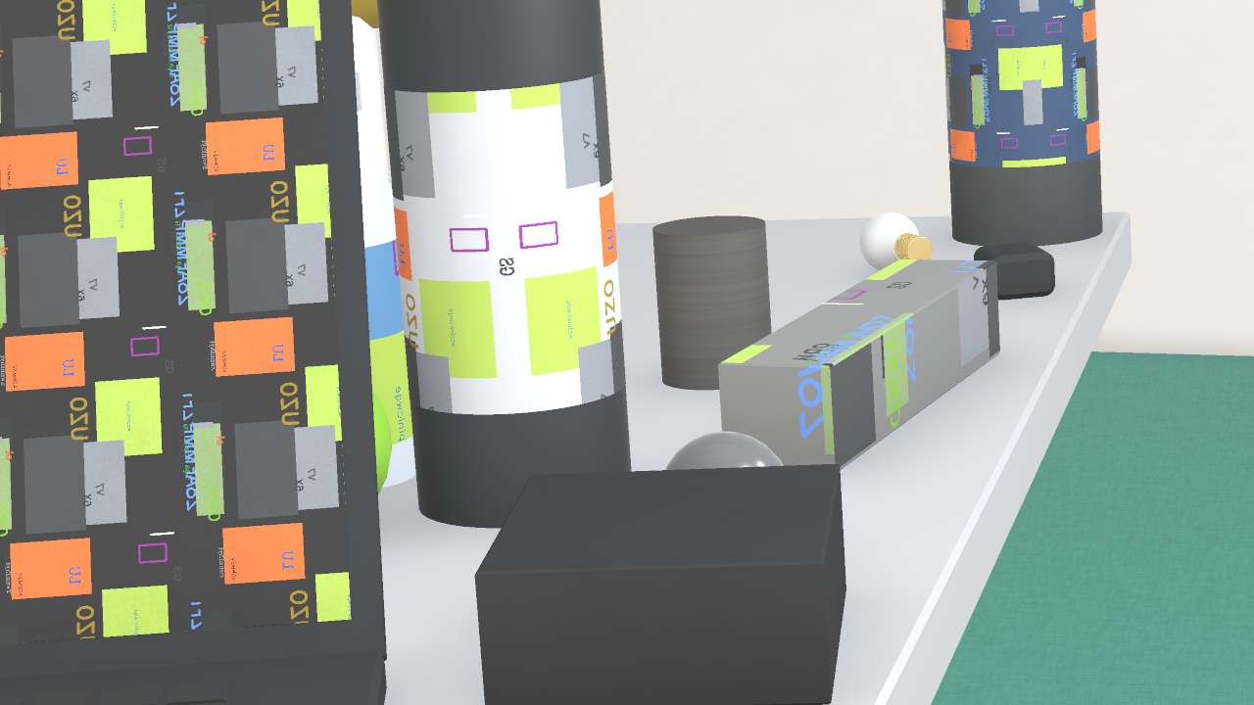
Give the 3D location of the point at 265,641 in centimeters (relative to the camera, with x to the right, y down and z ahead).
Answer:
(-10.3, 8.3, 84.6)

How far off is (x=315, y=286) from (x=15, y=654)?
0.447 ft

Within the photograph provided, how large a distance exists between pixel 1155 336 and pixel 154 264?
3840mm

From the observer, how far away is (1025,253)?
134.5 centimetres

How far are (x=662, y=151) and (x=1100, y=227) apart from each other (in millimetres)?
3396

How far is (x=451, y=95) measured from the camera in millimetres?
986

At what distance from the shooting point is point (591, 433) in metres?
1.02

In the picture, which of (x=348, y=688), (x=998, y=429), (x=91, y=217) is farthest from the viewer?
(x=998, y=429)

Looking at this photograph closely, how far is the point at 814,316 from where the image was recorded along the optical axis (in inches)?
44.70

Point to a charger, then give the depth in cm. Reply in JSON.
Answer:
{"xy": [1020, 269], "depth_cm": 134.2}

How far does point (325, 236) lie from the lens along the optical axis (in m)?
0.87

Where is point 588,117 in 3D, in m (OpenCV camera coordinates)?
(-0.013, -0.079, 1.002)

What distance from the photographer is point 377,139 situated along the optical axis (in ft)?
4.19

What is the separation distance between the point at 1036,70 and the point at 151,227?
684 mm

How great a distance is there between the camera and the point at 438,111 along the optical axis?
98.9cm

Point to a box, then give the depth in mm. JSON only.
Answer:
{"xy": [666, 588], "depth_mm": 808}

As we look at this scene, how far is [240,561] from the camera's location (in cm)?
85.1

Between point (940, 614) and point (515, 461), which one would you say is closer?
point (940, 614)

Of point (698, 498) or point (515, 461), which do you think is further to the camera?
point (515, 461)
